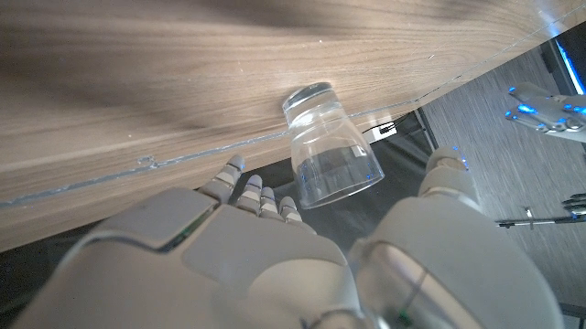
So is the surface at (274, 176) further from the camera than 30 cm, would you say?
Yes
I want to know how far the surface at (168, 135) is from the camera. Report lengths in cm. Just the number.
18.1
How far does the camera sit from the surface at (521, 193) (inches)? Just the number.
56.7
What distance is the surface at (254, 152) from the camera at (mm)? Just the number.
374
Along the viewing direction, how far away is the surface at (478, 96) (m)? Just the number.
1.487
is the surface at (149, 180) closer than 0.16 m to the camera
No
